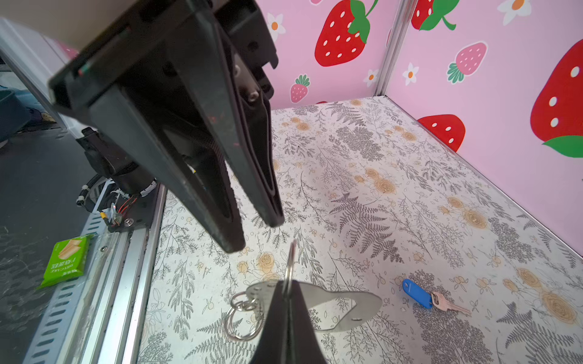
**If the green packet at (65, 267)'s image x-coordinate (increasing rightward) were mistakenly reported using the blue tag at (411, 288)'s, would the value be too large or too small?**
Too large

**In a horizontally mirrored copy of this shot, the green packet at (65, 267) sits on which side of the blue tag at (411, 288), left or right?**
Right

